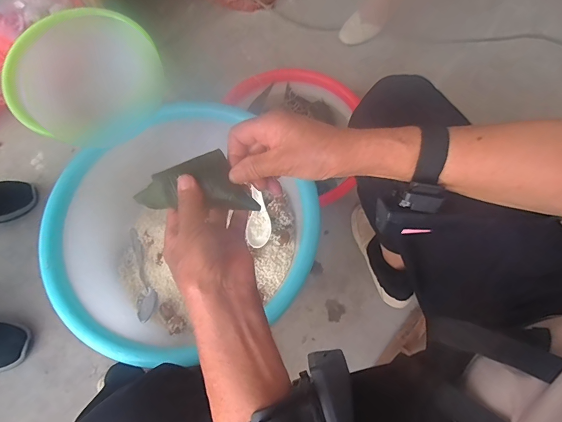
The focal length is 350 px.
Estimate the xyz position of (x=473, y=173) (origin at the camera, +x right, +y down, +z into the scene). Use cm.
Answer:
(15.5, -3.0, 28.4)

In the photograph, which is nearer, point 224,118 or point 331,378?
point 331,378

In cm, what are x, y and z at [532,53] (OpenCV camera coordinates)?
(77.8, -48.7, 109.2)

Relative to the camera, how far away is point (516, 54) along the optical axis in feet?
3.58

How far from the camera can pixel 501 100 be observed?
3.405 ft

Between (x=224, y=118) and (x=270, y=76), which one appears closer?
(x=224, y=118)

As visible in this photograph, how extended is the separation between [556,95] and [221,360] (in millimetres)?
1244

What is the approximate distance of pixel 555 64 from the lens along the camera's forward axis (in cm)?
107.3

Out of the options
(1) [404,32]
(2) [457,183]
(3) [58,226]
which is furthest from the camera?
(1) [404,32]

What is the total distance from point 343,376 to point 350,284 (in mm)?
539

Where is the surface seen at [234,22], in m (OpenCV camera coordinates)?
(-0.149, -0.601, 1.131)

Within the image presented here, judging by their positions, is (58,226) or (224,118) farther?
(224,118)

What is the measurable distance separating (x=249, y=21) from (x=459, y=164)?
1.05m

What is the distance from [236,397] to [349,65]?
1.04 meters

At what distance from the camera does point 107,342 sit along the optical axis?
0.42m

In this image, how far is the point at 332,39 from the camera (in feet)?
3.58

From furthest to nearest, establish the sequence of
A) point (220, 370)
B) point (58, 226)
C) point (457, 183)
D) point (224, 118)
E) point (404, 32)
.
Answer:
point (404, 32) → point (224, 118) → point (58, 226) → point (457, 183) → point (220, 370)

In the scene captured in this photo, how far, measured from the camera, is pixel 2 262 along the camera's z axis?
0.84 m

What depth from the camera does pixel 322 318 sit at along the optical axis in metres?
0.78

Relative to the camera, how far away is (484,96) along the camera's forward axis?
104.0cm

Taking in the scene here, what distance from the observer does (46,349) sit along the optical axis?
0.77m

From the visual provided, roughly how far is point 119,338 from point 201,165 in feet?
0.85

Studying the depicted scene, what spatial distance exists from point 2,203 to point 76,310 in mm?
623
